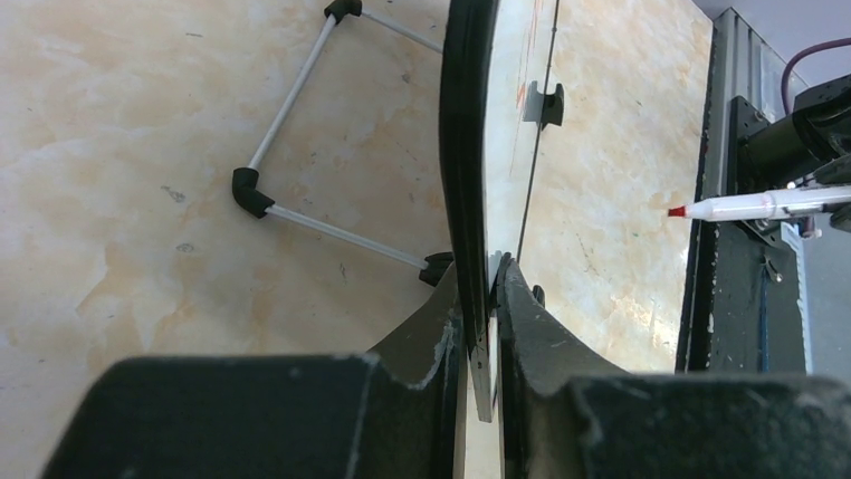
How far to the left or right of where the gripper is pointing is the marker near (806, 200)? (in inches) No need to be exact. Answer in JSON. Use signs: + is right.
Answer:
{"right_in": 4}
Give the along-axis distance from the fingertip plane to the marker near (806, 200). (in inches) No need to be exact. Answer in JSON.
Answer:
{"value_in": 1}
